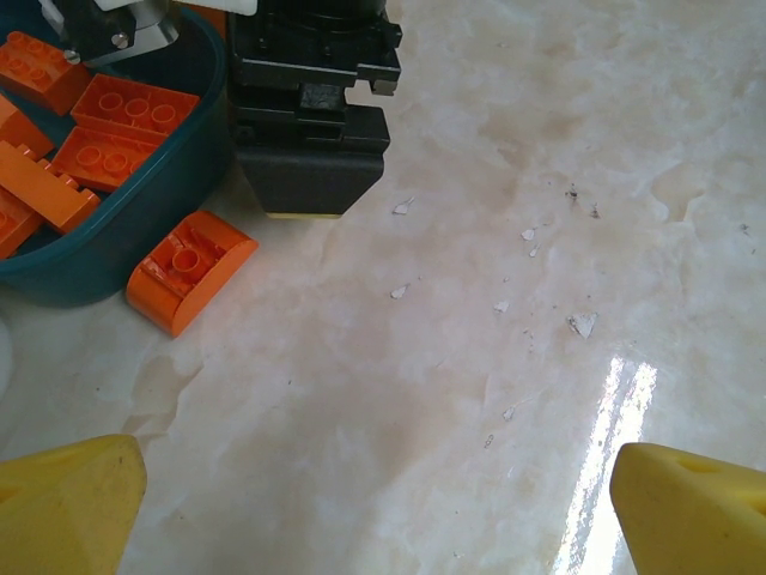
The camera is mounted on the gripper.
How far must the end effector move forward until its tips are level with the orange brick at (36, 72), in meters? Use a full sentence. In the gripper's forward direction, the gap from the tips to the orange brick at (36, 72) measures 0.229 m.
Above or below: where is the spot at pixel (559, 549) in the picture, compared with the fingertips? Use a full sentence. In the picture, the spot at pixel (559, 549) is below the fingertips.
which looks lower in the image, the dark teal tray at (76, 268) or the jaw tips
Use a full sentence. In the image, the jaw tips appear lower than the dark teal tray at (76, 268).
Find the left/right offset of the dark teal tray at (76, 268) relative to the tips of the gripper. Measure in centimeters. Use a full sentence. The left/right gap between the gripper fingers and the dark teal tray at (76, 268) measures 12.8 cm left.
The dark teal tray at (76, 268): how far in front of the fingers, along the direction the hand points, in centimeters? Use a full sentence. The dark teal tray at (76, 268) lies ahead of the gripper tips, along the gripper axis, by 11.1 cm.
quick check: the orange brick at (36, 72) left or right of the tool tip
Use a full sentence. Relative to the end effector, the orange brick at (36, 72) falls on the left.
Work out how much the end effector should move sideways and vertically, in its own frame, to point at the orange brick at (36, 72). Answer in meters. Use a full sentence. In the end effector's frame, pointing the fingers straight at the orange brick at (36, 72) calls for a shift of 0.200 m left and 0.067 m up.
